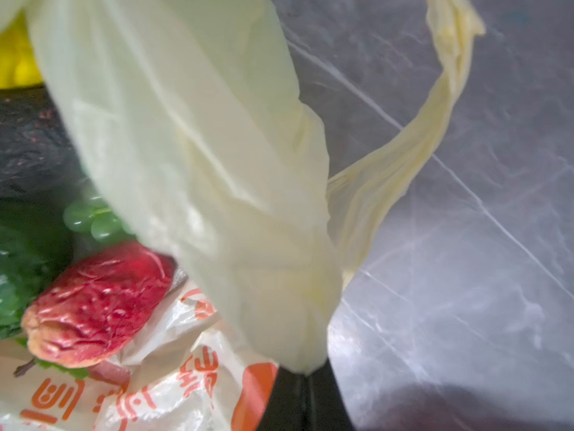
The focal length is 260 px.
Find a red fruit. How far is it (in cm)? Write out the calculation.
Position in the image: (92, 311)
Opposite edges: (65, 270), (133, 337)
Apparent size = √((133 - 65)² + (337 - 270)²) = 95 px
Physical size ≈ 4.7 cm
Distance = focal length · physical size / apparent size = 260 · 4.7 / 95 = 12.9 cm
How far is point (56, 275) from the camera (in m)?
0.141
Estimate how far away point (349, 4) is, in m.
0.145
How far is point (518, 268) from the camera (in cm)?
15.0
